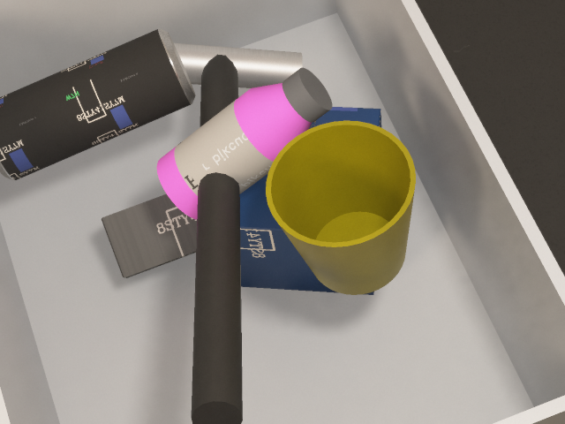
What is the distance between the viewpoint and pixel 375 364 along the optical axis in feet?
2.681

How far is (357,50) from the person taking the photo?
0.928 m

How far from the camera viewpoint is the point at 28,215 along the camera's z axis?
0.895m

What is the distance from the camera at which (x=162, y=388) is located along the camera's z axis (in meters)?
0.823

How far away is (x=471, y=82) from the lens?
916 millimetres

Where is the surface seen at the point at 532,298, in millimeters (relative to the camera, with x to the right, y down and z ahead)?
(139, 48, 701)

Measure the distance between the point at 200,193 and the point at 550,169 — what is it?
27.3 cm

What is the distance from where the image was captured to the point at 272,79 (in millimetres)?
853

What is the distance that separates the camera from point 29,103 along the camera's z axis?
79.6 centimetres

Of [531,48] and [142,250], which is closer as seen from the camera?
[142,250]

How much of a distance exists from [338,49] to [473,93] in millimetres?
106

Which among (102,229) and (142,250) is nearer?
(142,250)

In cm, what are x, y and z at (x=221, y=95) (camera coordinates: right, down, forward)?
(-3.9, -7.5, 81.0)

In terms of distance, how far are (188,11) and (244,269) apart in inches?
7.67

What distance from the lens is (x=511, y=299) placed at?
749 millimetres

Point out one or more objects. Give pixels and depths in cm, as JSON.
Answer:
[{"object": "hammer", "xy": [222, 231], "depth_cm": 70.2}, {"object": "bottle", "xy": [243, 137], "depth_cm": 73.3}]

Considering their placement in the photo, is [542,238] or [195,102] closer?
[542,238]

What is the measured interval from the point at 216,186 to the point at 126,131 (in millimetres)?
110
